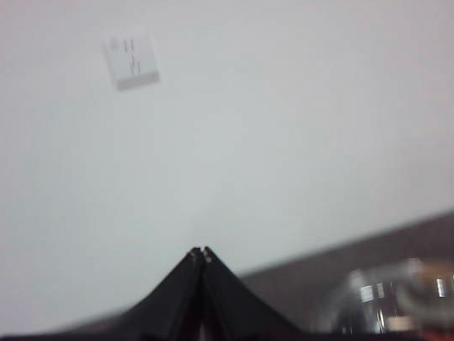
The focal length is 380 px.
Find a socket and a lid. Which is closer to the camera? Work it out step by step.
Socket: pixel (131, 62), depth ≈ 73.0 cm
Lid: pixel (397, 304), depth ≈ 37.3 cm
Comparison: 37.3 < 73.0
Closer to the camera: lid
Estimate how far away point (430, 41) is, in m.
0.831
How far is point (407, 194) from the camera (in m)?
0.917
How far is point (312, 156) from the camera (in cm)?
84.5
